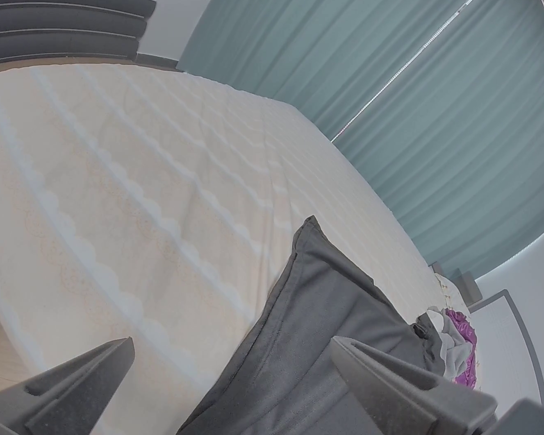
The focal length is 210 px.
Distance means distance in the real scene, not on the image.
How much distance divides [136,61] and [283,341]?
2.279 m

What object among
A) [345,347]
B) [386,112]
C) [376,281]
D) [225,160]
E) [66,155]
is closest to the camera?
[345,347]

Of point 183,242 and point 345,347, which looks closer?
point 345,347

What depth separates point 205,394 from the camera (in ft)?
0.386

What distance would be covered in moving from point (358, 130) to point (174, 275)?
1.633 meters

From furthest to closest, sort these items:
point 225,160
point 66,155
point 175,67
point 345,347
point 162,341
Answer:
point 175,67 > point 225,160 > point 66,155 > point 162,341 > point 345,347

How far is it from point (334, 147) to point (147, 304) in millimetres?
1319

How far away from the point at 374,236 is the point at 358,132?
1110 mm

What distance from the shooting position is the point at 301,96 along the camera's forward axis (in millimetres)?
1521

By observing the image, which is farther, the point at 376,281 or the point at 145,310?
the point at 376,281

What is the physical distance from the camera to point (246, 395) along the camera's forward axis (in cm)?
12.6

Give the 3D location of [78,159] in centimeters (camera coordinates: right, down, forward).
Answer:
(-18.8, -6.5, 15.6)

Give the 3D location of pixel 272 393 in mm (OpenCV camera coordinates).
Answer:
(6, 142, 139)

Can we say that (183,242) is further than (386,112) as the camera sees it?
No

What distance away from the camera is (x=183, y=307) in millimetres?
150

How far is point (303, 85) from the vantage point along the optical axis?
1.482 metres

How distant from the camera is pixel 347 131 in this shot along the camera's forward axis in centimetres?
149.7

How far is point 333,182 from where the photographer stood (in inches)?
26.59

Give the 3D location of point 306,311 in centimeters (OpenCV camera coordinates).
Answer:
(4.1, 10.4, 22.6)

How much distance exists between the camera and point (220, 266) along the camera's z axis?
0.655ft

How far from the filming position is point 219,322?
0.164m

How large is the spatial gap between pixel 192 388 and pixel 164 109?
0.388 meters

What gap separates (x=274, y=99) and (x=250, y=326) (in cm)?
175.9
